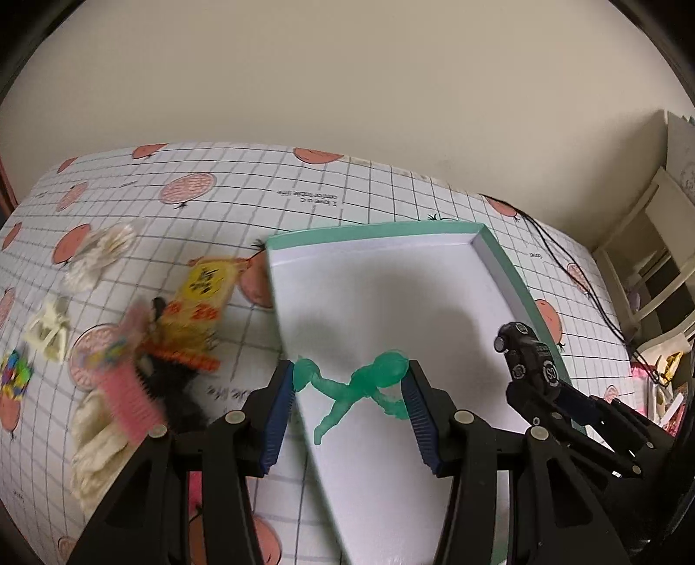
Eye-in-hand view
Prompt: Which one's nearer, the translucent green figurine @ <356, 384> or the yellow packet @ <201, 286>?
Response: Pretty sure it's the translucent green figurine.

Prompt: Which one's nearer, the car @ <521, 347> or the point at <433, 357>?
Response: Pretty sure it's the car @ <521, 347>.

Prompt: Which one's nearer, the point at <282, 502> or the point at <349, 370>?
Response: Pretty sure it's the point at <282, 502>.

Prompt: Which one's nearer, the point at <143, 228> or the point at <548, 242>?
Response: Pretty sure it's the point at <143, 228>.

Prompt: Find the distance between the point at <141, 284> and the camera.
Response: Somewhere near 186 mm.

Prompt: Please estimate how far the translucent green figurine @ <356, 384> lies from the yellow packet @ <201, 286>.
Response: Looks like 118 mm.

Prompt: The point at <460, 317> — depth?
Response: I'd say 222 mm.

